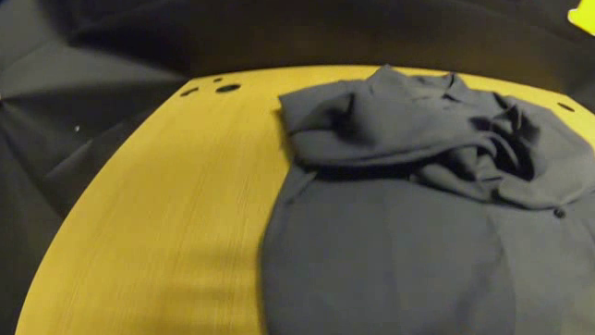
**Question:** quick check: the spot at pixel 316,217 or the spot at pixel 236,46 closer to cam?
(A) the spot at pixel 316,217 (B) the spot at pixel 236,46
**Answer:** A

**Question:** Which is the more faraway one, the spot at pixel 243,32 or the spot at pixel 101,315?
(A) the spot at pixel 101,315 (B) the spot at pixel 243,32
**Answer:** B

**Question:** Estimate the true distance between the spot at pixel 132,228 and the spot at pixel 316,217.
(A) 19.5 cm (B) 37.4 cm (C) 10.2 cm
**Answer:** A

**Question:** Find the depth of the spot at pixel 87,262.
(A) 23.8 cm (B) 48.4 cm
**Answer:** A

**Question:** What's the camera depth reading for the spot at pixel 400,130?
(A) 29.3 cm (B) 3.8 cm (C) 14.9 cm (D) 7.5 cm
**Answer:** A

**Question:** distance from the spot at pixel 243,32 to the spot at pixel 236,46?
(A) 4.7 cm (B) 25.7 cm (C) 14.5 cm (D) 8.2 cm
**Answer:** A

**Question:** Tell me the distance from the camera to the spot at pixel 132,228.
(A) 27.5 cm (B) 50.7 cm
**Answer:** A

**Question:** Distance, the spot at pixel 400,130 to the spot at pixel 87,262?
(A) 36.2 cm (B) 13.3 cm (C) 21.9 cm
**Answer:** A

